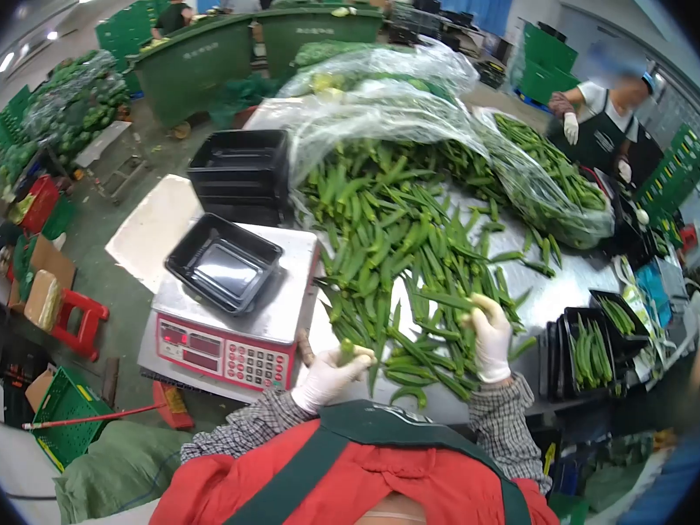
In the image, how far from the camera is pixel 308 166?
61.0cm

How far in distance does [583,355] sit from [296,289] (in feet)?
1.93

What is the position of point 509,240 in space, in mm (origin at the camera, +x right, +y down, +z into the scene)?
(466, -64, 684)

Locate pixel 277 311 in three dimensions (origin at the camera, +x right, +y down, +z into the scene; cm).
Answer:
(-12.1, 8.2, 43.5)

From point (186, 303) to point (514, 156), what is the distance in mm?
921

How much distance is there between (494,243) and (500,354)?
1.398ft

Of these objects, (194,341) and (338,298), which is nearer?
(194,341)

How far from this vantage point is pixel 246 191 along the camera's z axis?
51.7 cm

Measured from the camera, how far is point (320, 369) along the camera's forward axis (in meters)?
0.35

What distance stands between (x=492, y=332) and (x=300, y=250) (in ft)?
1.18

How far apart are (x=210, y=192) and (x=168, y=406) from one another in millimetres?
1213

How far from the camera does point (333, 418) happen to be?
240mm

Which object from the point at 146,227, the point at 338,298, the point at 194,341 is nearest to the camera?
the point at 194,341

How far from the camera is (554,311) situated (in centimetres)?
58.5

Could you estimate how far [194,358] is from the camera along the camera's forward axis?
43.2cm

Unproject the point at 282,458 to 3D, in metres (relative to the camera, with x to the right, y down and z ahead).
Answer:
(-0.057, 0.168, 0.179)

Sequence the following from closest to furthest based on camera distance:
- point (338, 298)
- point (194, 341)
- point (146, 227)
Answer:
1. point (194, 341)
2. point (338, 298)
3. point (146, 227)

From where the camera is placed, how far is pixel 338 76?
4.859 feet

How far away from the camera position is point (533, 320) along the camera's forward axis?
22.53 inches

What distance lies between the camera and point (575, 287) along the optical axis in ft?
2.08

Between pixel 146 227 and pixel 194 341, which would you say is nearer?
pixel 194 341

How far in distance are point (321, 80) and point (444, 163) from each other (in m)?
1.26
